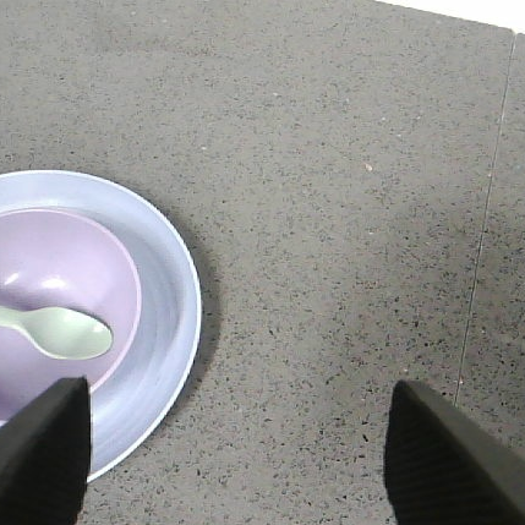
What sign is the lavender bowl at (25, 260)'s horizontal offset from centre if rightward counts as positive, negative or positive?
Answer:
negative
To reach the lavender bowl at (25, 260) from the image centre, should the gripper move away from or towards the image's left edge?
Answer:
towards
